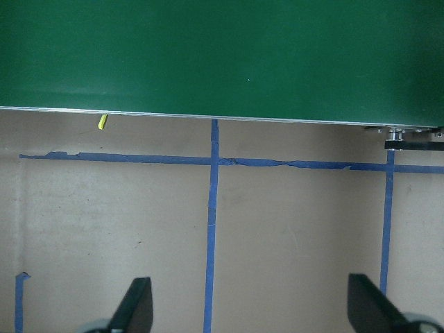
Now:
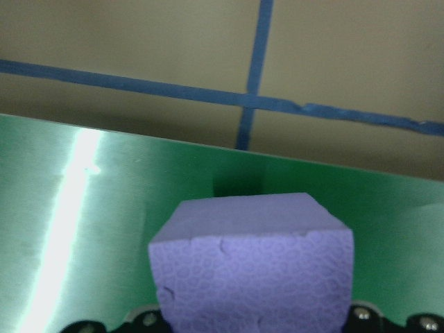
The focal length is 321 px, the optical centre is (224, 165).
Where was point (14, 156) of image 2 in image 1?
out of view
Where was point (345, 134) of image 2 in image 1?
out of view
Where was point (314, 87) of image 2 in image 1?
out of view
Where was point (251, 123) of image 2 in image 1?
out of view
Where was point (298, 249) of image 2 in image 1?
out of view
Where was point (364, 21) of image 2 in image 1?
out of view
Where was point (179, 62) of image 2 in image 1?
out of view
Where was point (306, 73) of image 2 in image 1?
out of view
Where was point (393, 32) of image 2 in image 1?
out of view
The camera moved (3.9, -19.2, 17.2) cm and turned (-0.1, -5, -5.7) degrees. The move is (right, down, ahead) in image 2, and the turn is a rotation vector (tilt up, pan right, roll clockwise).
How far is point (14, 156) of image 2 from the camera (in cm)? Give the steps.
Same point in image 1: out of view, so can't triangulate
Depth ≈ 18.0 cm
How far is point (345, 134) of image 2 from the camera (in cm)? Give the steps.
Same point in image 1: out of view, so can't triangulate
Depth ≈ 24.2 cm
